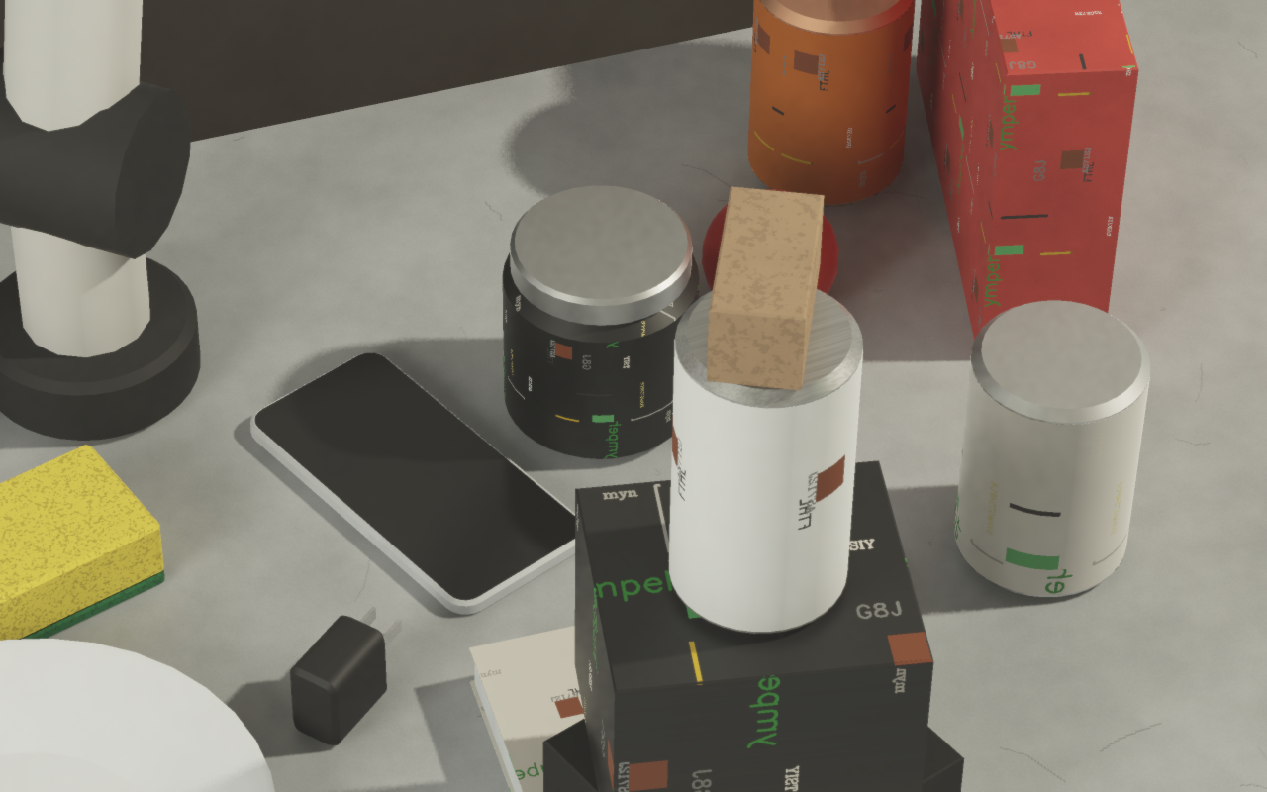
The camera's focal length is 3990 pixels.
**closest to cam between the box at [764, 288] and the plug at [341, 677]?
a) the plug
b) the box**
b

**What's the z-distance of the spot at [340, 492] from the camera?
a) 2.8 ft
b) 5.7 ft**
b

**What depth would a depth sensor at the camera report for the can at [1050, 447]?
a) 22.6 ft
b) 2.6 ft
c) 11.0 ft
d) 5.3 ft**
d

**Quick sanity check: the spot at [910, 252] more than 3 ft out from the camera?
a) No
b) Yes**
b

